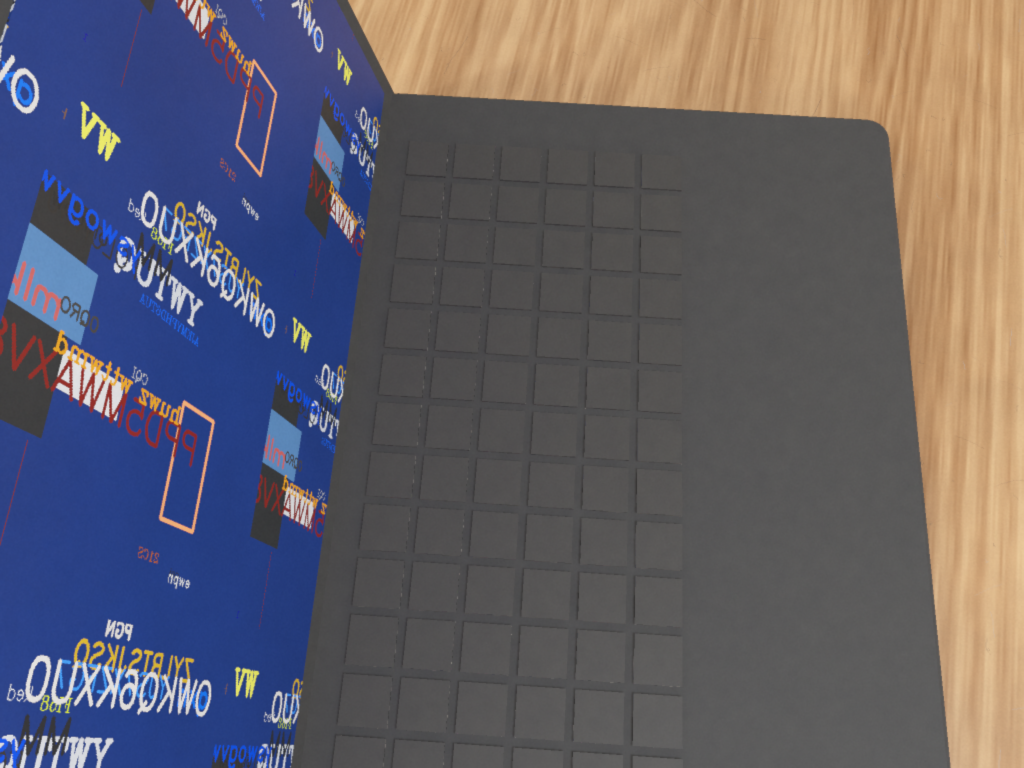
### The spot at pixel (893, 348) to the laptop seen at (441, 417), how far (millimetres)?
Approx. 171 mm.

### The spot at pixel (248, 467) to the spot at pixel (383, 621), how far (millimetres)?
Approx. 79 mm.

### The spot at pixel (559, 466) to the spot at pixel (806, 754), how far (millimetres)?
Approx. 123 mm.

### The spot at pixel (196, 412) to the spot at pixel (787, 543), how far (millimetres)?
Approx. 201 mm.

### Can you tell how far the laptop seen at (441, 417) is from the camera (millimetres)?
Approx. 337 mm.

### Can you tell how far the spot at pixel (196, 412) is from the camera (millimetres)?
Approx. 240 mm.

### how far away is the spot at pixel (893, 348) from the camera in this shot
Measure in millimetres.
Approx. 349 mm.

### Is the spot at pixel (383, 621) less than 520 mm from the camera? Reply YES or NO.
YES.

